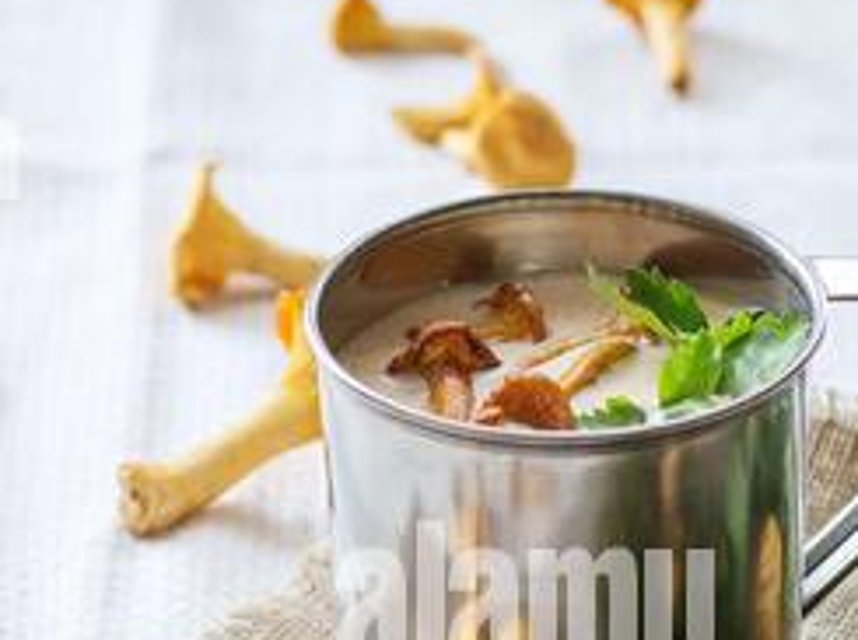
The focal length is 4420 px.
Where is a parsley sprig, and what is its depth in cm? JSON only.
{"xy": [702, 337], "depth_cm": 71.5}
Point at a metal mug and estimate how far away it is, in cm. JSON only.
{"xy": [597, 505], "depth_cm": 69.1}
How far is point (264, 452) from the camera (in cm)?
83.3
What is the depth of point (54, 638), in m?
0.795
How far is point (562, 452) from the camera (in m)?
0.685
